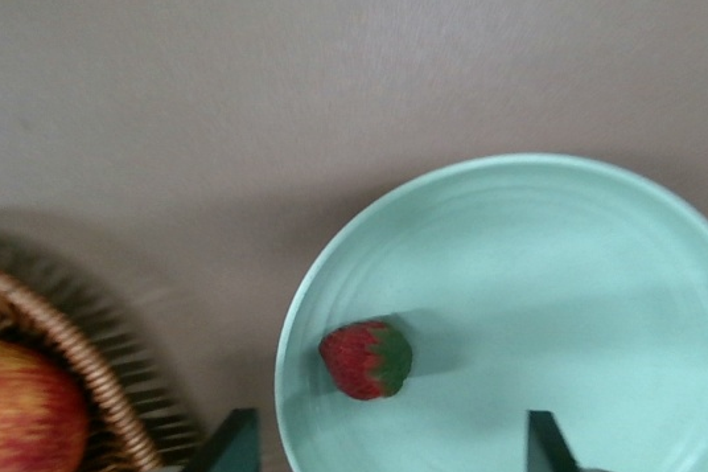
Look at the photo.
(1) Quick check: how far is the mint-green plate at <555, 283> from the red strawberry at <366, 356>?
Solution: About 0.084 m.
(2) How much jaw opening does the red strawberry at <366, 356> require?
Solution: About 0.032 m.
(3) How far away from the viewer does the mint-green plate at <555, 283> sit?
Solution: About 0.217 m.
